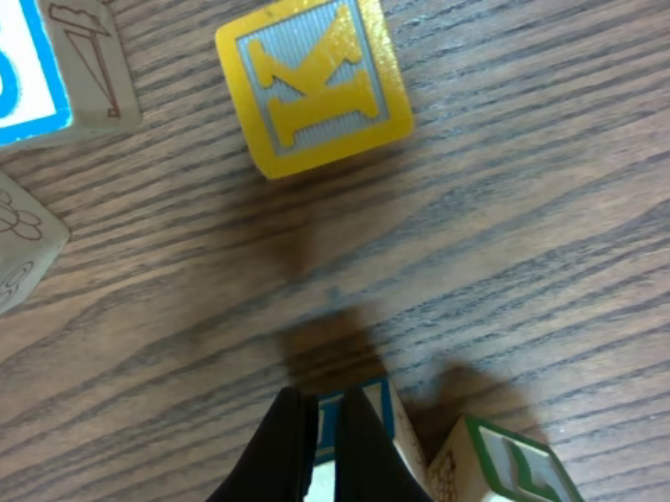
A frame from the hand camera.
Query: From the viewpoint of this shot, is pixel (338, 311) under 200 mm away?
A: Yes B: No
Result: A: Yes
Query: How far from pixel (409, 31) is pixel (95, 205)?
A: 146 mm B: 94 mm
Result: B: 94 mm
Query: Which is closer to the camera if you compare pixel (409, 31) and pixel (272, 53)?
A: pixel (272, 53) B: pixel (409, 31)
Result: A: pixel (272, 53)
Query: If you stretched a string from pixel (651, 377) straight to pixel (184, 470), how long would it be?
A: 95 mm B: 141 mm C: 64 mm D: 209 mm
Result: B: 141 mm
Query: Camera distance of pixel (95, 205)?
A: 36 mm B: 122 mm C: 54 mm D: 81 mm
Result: B: 122 mm
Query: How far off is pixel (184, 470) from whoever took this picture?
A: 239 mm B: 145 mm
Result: B: 145 mm
